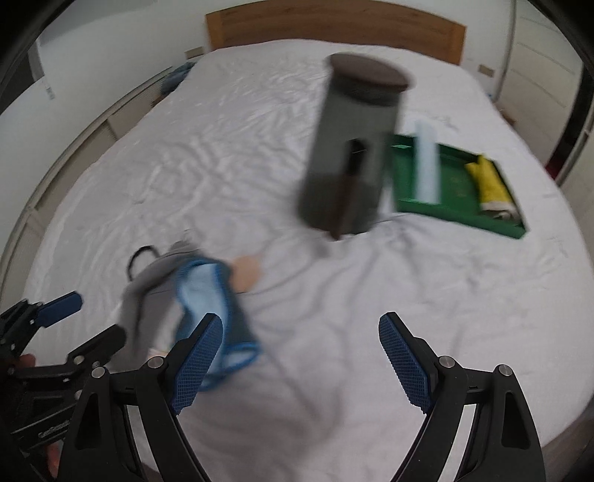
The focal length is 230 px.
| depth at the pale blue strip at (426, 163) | 36 centimetres |
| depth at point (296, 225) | 33 centimetres |
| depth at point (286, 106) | 58 centimetres |
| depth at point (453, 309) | 24 centimetres |
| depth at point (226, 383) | 22 centimetres |
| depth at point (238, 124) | 55 centimetres |
